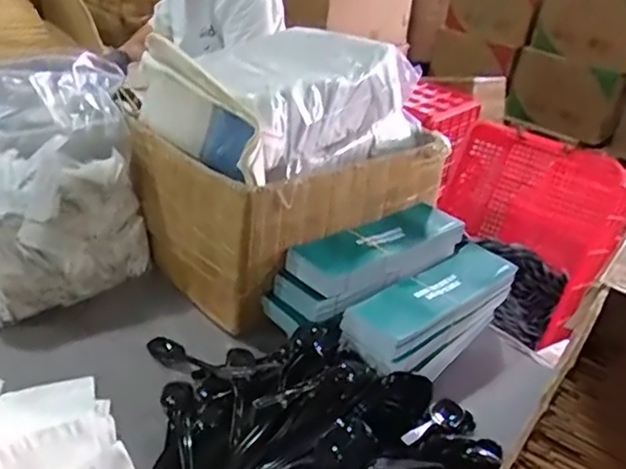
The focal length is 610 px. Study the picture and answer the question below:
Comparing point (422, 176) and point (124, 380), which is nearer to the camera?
point (124, 380)

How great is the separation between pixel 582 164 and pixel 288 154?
118.9 cm

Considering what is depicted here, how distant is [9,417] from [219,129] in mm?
396

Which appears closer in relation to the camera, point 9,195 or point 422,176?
point 9,195

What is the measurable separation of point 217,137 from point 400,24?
1.853 m

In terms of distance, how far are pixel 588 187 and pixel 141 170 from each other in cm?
132.6

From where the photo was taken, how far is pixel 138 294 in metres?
0.849

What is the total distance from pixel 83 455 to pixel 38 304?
0.311 metres

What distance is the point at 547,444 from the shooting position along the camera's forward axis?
25.59 inches

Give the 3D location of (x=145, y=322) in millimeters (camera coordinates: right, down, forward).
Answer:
(-223, 117, 819)

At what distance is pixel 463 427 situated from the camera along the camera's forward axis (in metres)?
0.673

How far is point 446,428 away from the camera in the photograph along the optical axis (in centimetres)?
64.7

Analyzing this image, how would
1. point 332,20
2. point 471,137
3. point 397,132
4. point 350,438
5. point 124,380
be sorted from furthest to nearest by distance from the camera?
1. point 332,20
2. point 471,137
3. point 397,132
4. point 124,380
5. point 350,438

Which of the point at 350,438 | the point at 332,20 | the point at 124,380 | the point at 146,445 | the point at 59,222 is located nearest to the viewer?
the point at 350,438

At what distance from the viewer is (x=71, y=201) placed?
789 millimetres

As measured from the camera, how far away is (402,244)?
814 mm

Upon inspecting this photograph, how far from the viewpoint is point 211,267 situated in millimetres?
797

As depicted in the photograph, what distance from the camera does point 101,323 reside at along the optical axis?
811 mm

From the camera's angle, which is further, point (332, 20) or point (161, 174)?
point (332, 20)

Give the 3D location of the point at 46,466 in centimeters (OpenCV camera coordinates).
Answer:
(-23.0, 20.0, 53.1)

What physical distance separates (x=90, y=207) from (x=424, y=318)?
18.37 inches

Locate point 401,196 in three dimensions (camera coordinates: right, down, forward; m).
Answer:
(0.134, -0.057, 0.931)

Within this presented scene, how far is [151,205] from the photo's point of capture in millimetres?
869
